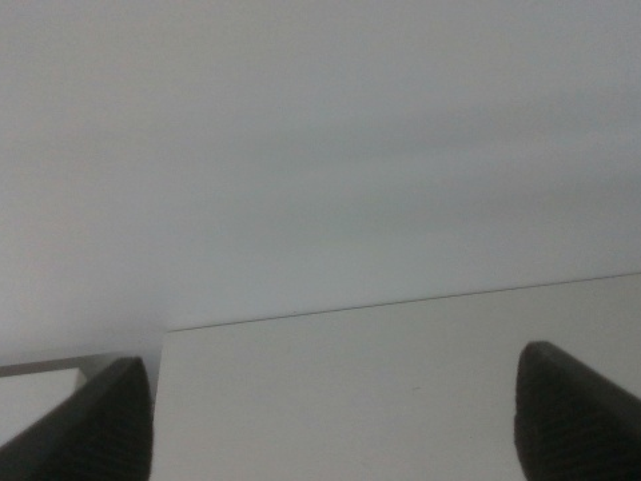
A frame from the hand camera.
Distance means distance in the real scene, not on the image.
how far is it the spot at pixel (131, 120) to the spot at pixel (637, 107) 440mm.
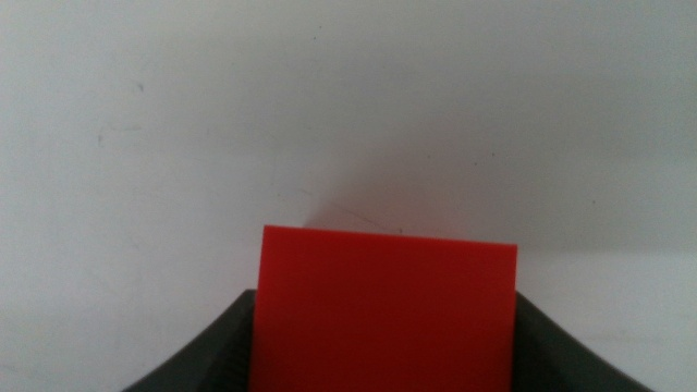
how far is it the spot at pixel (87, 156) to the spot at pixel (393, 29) 100mm.
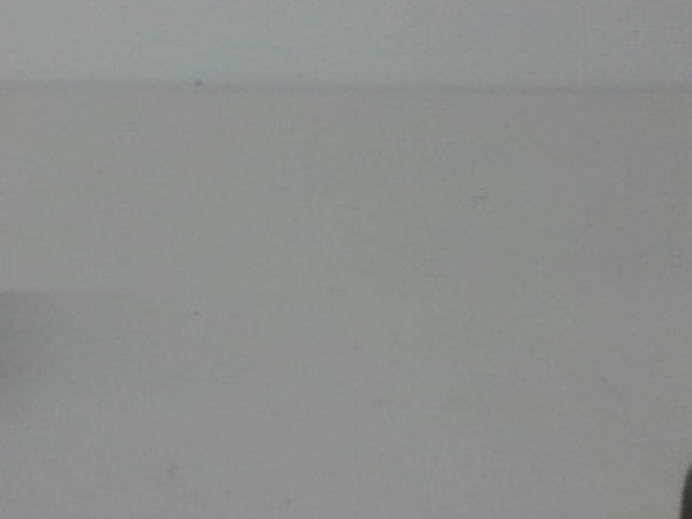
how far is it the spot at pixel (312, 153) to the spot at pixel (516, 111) 112mm.
